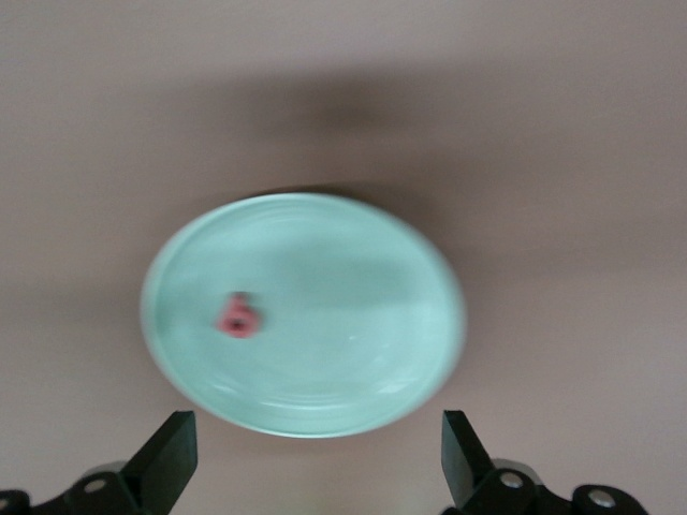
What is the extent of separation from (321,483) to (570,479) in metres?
0.237

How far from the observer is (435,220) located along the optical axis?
25.3 centimetres

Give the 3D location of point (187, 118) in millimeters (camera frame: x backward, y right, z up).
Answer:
(-221, -85, 77)

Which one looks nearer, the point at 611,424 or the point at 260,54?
the point at 260,54

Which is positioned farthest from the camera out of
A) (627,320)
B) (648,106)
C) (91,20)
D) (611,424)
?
(611,424)

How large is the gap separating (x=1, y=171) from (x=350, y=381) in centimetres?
25.3

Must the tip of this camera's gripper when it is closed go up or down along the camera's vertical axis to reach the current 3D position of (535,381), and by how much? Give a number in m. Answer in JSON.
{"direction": "down", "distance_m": 0.032}

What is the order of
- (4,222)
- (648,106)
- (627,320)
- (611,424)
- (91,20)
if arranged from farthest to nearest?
(611,424) → (627,320) → (4,222) → (648,106) → (91,20)

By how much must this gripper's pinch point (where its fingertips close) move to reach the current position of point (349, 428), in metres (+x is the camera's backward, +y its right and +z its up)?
(-0.147, 0.012, -0.063)

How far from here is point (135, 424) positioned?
1.128ft

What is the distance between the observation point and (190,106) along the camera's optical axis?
8.58 inches

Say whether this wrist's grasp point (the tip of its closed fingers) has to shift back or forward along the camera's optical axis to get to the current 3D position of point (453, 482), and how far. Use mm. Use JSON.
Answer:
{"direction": "back", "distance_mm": 31}

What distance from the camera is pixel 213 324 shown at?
0.916ft

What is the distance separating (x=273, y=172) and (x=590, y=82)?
0.576ft

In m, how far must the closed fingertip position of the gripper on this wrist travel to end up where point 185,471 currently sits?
0.051

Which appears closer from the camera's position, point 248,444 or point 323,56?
point 323,56

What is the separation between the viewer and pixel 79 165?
0.763ft

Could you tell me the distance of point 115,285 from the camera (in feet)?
0.898

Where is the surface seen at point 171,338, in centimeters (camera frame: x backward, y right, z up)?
(-26.8, -11.4, -4.9)

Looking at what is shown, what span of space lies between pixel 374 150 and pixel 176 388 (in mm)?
237

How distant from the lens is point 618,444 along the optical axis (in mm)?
367

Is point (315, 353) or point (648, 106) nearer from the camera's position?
point (648, 106)

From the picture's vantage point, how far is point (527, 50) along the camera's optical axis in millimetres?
207

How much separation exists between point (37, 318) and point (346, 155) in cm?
24.3

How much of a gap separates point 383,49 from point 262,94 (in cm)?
6.6

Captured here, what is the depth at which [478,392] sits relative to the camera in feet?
1.083

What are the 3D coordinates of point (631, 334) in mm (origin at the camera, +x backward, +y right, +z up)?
(-302, 209, -53)
